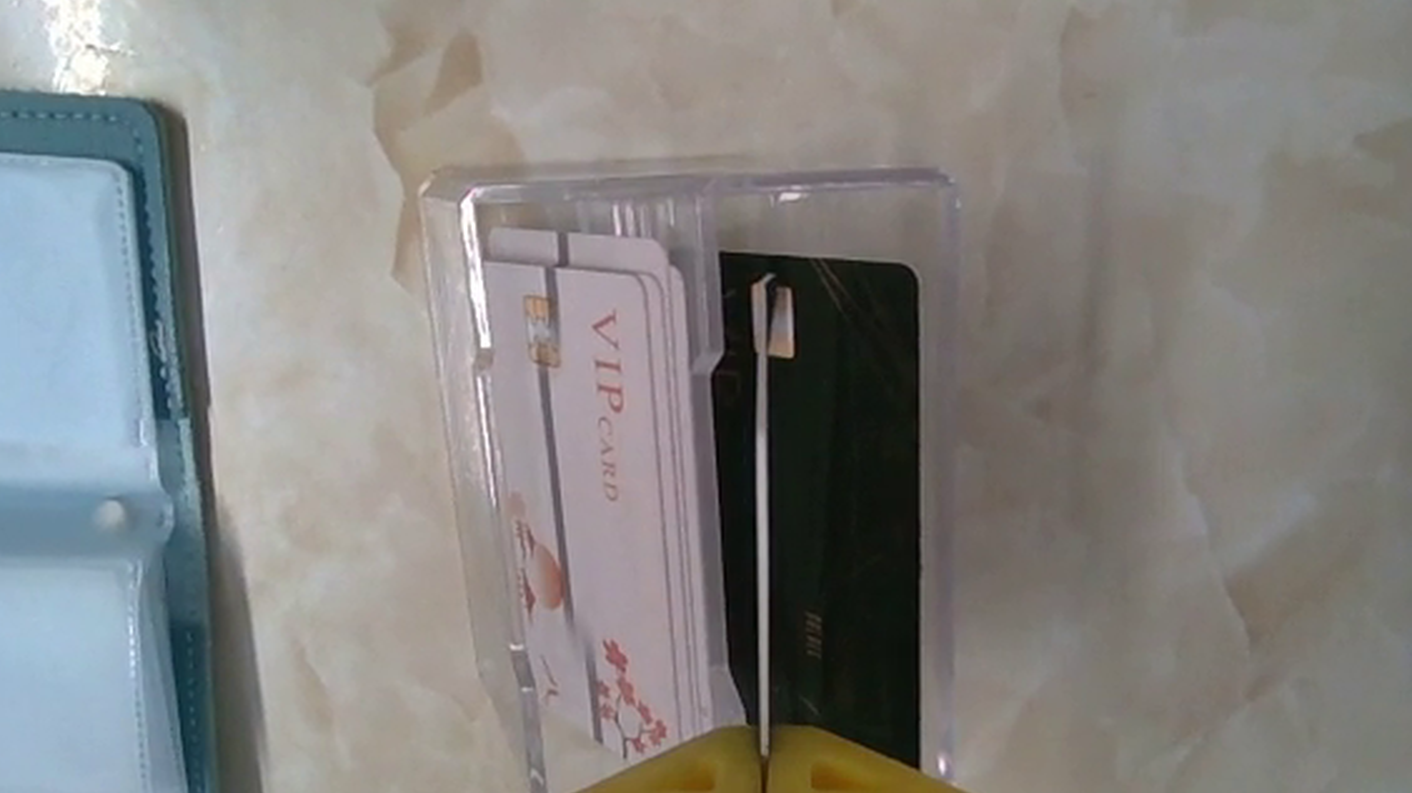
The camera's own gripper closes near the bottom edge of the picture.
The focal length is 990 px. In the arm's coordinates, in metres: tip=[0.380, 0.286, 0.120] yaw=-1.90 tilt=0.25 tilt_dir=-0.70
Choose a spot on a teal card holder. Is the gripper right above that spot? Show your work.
Teal card holder: at (86, 546)
Spot straight below the gripper: (712, 467)
Offset right in the picture ≈ -0.116 m
Offset up in the picture ≈ -0.009 m
Picture right, in the arm's axes = (cos(yaw), sin(yaw)) = (cos(-1.90), sin(-1.90)) = (-0.323, -0.946)
Picture up, in the arm's axes = (-sin(yaw), cos(yaw)) = (0.946, -0.323)
Move = offset right × picture right + offset up × picture up = -0.116 × (-0.323, -0.946) + (-0.009) × (0.946, -0.323) = (0.029, 0.113) m
Target = tip + move = (0.380, 0.286) + (0.029, 0.113) = (0.409, 0.399) m
Distance to move = √(0.029² + 0.113²) = 0.117 m
Lined up (within 0.02 m)? 0.117 ≥ 0.02, so no
